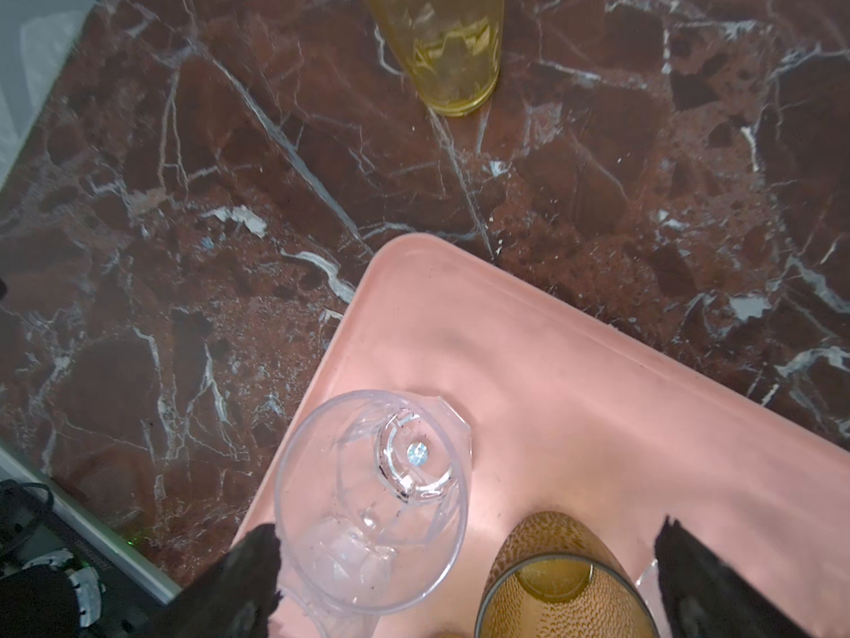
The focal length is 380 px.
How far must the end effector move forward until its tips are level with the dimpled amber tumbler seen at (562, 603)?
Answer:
0.068 meters
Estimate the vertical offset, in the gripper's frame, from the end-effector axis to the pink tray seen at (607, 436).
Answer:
down: 0.073 meters
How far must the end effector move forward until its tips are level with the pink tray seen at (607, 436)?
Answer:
0.115 meters
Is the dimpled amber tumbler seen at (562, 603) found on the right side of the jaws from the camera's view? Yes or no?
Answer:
yes
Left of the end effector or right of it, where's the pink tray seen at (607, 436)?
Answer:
right
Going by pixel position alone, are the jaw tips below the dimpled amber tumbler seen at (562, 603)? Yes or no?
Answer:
no
